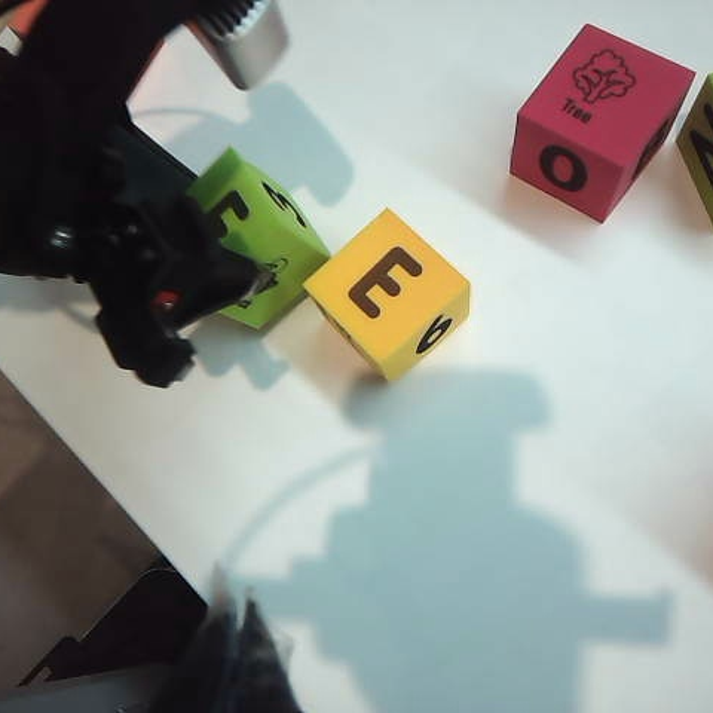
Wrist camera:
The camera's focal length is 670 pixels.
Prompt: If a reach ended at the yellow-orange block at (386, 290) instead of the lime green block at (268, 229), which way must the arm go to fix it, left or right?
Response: Left.

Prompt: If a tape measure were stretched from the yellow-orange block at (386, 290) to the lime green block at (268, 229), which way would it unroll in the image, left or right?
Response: Left.

